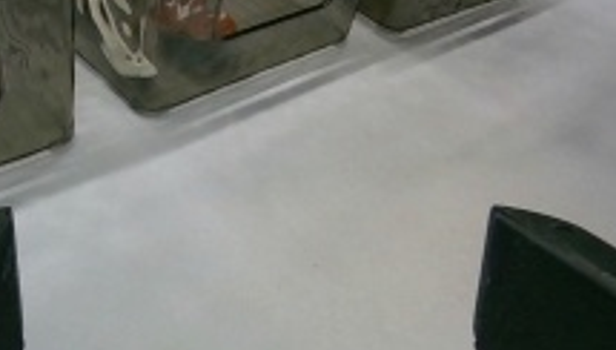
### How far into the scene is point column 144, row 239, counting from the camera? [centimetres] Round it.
Estimated at 23 cm.

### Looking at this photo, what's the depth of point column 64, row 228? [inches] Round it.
The depth is 9 in.

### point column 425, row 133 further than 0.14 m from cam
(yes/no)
Yes.

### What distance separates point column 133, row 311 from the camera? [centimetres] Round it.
Approximately 21 cm.

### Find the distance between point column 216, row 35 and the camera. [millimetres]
Around 281 mm.

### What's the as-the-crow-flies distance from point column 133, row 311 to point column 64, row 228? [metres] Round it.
0.05 m

